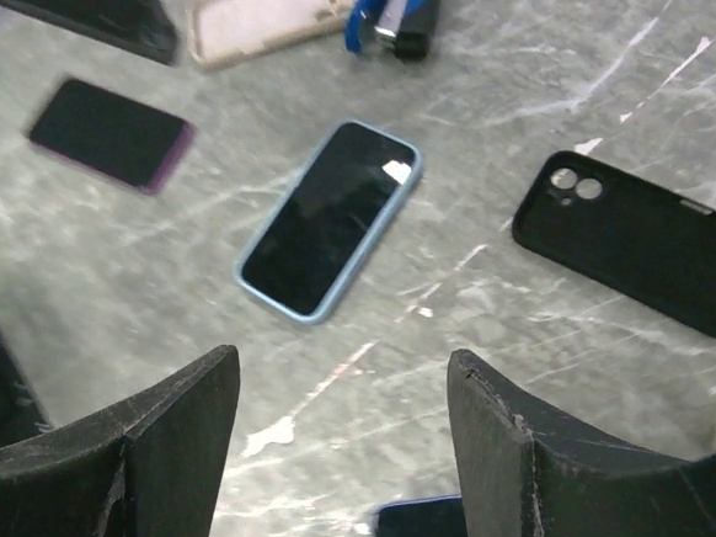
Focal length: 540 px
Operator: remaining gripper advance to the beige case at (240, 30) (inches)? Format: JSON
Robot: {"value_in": 15.4}
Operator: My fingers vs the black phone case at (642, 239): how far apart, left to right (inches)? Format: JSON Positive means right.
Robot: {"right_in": 7.3}
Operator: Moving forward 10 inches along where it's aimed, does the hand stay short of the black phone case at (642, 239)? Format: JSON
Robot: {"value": false}
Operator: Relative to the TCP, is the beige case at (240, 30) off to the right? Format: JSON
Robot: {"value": false}
